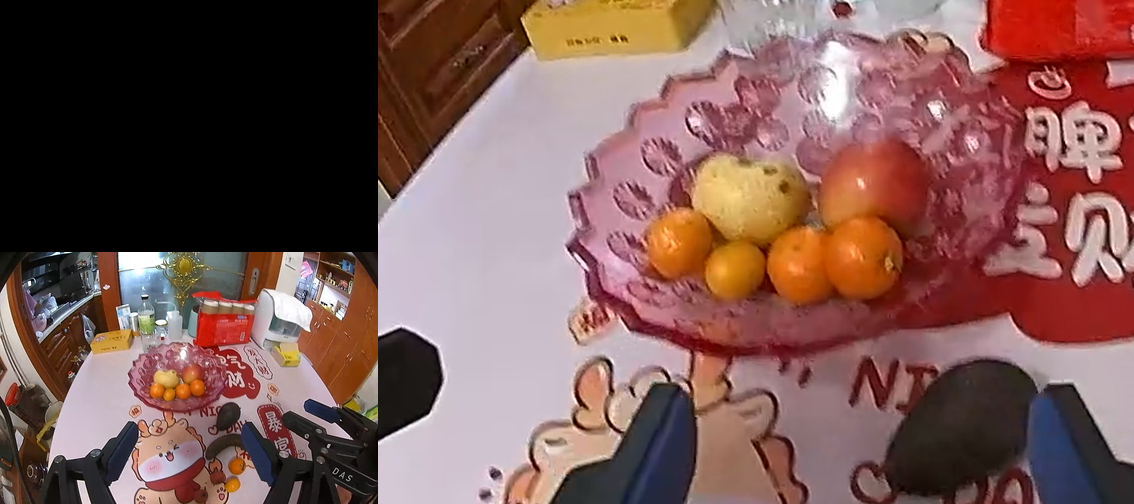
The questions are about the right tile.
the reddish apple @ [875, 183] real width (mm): 63
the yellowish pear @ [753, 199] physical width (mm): 49
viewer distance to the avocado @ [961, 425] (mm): 314
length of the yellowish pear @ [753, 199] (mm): 74
